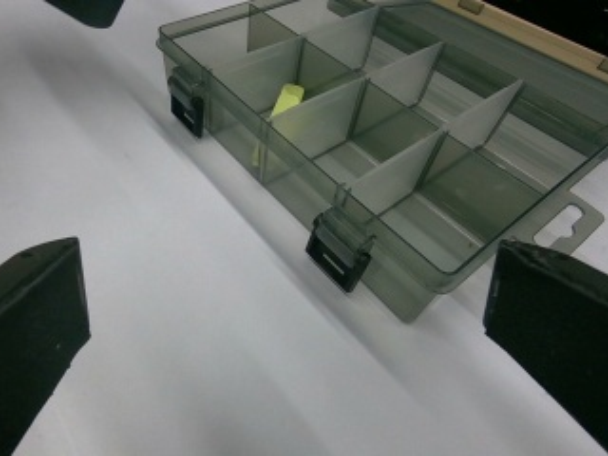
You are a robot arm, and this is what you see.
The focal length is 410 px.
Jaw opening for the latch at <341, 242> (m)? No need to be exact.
Close to 0.03 m.
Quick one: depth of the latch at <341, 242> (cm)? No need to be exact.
Looks like 16 cm.
